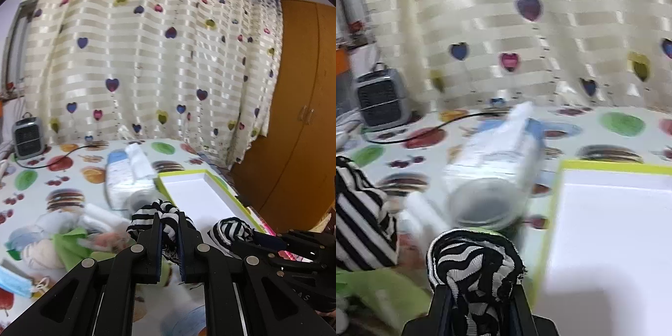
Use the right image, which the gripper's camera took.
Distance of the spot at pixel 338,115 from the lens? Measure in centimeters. roughly 84.5 cm
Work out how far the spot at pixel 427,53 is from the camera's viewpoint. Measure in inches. roughly 28.7 in
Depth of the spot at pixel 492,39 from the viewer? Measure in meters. roughly 0.687 m
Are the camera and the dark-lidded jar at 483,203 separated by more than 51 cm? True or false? false
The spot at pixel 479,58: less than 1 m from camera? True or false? true
